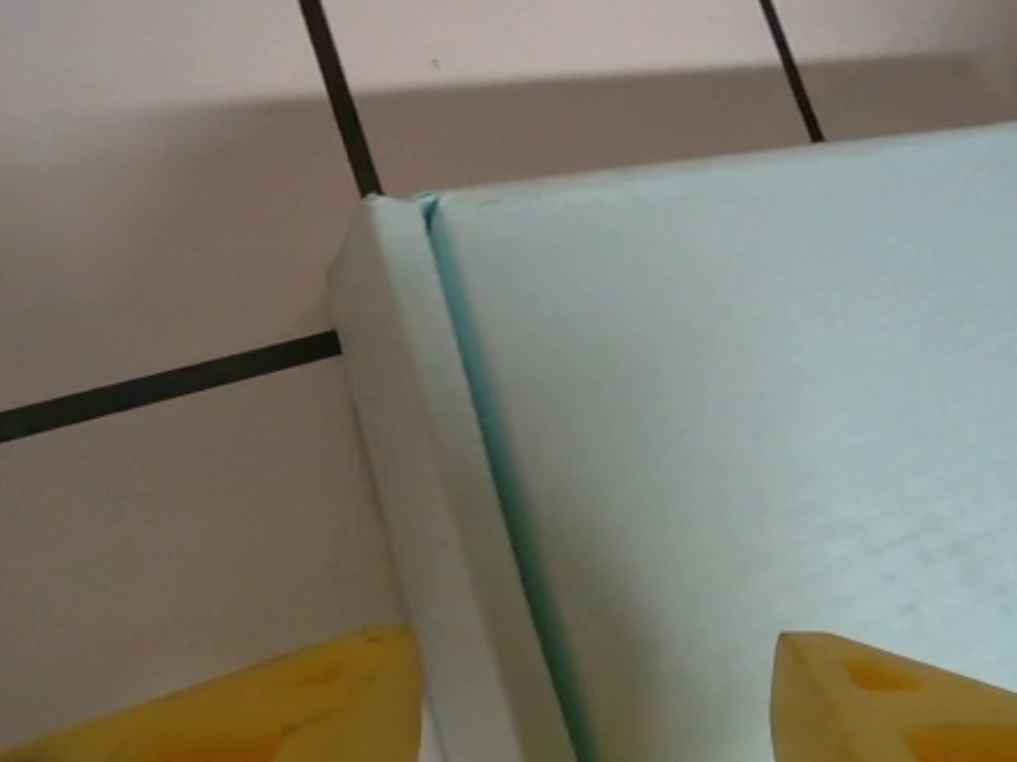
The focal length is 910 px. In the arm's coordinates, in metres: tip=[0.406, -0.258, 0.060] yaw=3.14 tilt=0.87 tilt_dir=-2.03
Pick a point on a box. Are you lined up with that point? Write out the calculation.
Box: pixel (840, 454)
Spot straight below the gripper: (565, 671)
Error right in the picture ≈ 0.041 m
Error up in the picture ≈ 0.027 m
Picture right, in the arm's axes = (cos(yaw), sin(yaw)) = (cos(3.14), sin(3.14)) = (-1.000, 0.002)
Picture up, in the arm's axes = (-sin(yaw), cos(yaw)) = (-0.002, -1.000)
Move = error right × picture right + error up × picture up = 0.041 × (-1.000, 0.002) + 0.027 × (-0.002, -1.000) = (-0.041, -0.027) m
New position = tip + move = (0.406, -0.258) + (-0.041, -0.027) = (0.365, -0.285) m
Distance to move = √((-0.041)² + (-0.027)²) = 0.049 m
Lined up (within 0.02 m)? 0.049 ≥ 0.02, so no
